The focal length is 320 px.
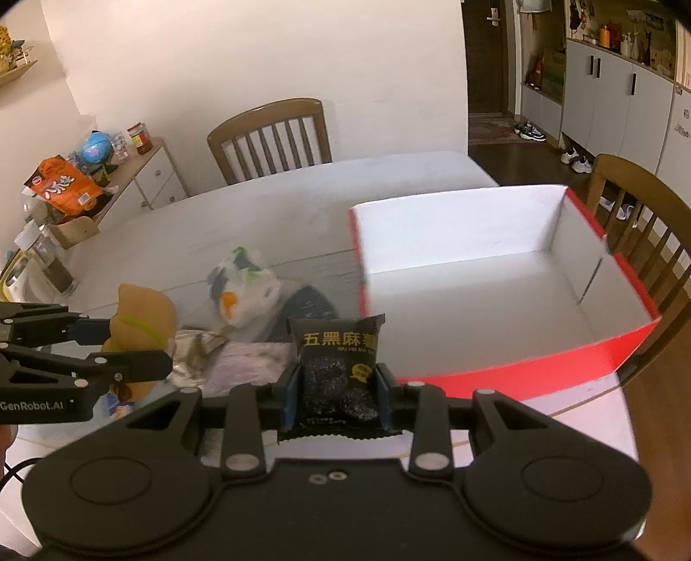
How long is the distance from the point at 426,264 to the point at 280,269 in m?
0.21

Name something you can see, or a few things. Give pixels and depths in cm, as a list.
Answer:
- box (518,371): 22.4 cm

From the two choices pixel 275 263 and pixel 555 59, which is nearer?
pixel 275 263

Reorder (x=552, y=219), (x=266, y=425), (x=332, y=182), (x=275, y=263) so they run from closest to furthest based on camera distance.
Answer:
(x=266, y=425), (x=552, y=219), (x=275, y=263), (x=332, y=182)

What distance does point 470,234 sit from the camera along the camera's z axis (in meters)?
0.38

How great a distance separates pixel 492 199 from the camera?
34.6cm

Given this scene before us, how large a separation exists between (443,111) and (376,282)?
1.17m

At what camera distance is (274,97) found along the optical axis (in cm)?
105.1

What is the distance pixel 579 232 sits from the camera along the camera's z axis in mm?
299

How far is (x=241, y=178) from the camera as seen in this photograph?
1.24 meters

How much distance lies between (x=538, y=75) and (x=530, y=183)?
3.412ft

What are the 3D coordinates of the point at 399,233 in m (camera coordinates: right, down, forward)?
(0.073, -0.072, 0.374)

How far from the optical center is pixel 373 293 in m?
0.39

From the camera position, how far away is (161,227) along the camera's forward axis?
631 millimetres

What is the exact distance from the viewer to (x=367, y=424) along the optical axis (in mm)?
114

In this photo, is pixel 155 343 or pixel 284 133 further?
pixel 284 133

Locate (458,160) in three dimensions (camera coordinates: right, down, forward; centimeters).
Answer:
(24.6, -27.1, 58.0)

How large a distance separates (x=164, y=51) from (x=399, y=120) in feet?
3.29
